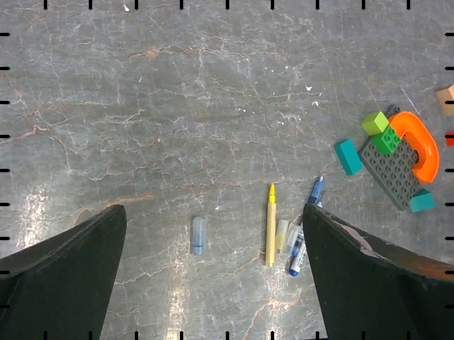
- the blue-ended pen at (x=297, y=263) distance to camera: 401 millimeters
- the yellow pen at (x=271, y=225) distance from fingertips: 255 millimeters
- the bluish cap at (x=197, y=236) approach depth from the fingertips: 86 millimeters
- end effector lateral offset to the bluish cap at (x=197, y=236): left: 20 millimeters
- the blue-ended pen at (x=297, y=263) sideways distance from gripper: right: 108 millimeters
